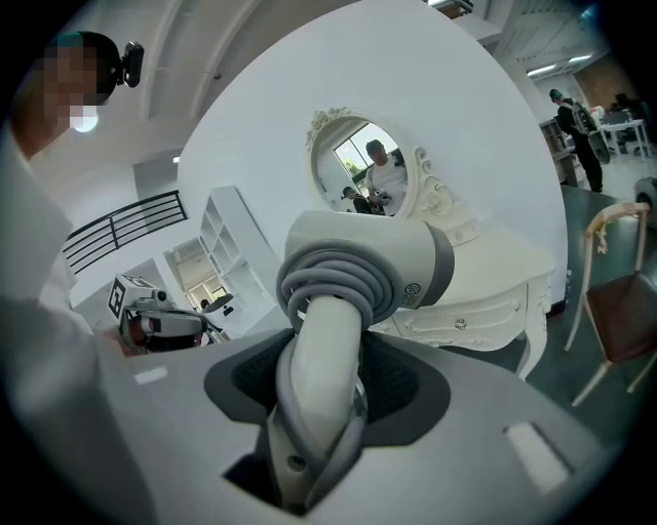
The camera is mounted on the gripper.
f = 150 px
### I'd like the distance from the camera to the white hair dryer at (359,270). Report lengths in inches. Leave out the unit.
3.5

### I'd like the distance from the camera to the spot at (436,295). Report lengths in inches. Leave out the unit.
4.0

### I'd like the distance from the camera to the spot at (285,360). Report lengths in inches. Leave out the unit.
2.9

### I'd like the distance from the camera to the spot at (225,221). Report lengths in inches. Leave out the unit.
44.9

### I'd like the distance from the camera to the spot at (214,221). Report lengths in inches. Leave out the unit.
50.6

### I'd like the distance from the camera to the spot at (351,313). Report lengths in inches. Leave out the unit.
3.4

